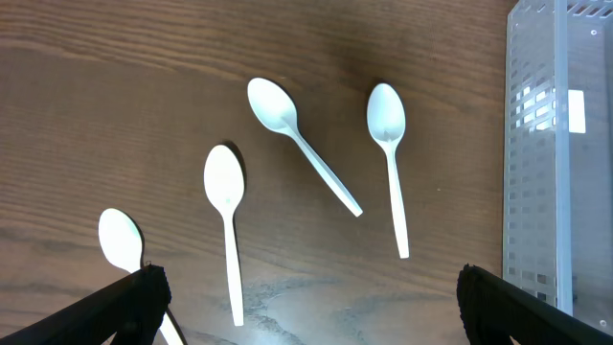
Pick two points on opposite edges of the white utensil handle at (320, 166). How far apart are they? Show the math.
Real span ≈ 10.2 cm
Edge pixels: (294, 133), (359, 215)
Span in pixels = √((359 - 294)² + (215 - 133)²) = 105 px
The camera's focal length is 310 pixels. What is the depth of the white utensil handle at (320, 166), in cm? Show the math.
Depth = focal length · real span / span in pixels = 310 · 10.2 / 105 = 30.1 cm
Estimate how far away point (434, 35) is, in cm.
33.2
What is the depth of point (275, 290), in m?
0.293
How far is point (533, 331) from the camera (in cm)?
6.4
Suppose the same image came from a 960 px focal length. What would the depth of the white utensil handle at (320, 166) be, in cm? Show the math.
Depth = focal length · real span / span in pixels = 960 · 10.2 / 105 = 93.3 cm
